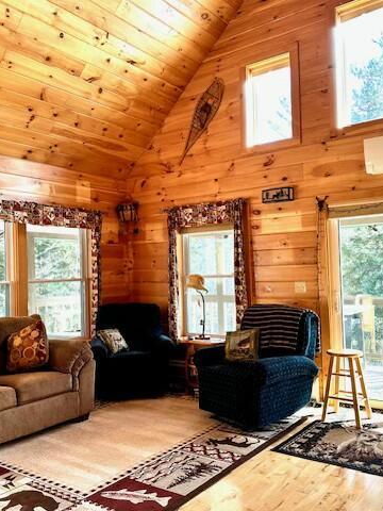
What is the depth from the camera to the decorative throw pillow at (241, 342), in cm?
432.0
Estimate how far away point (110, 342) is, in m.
5.113
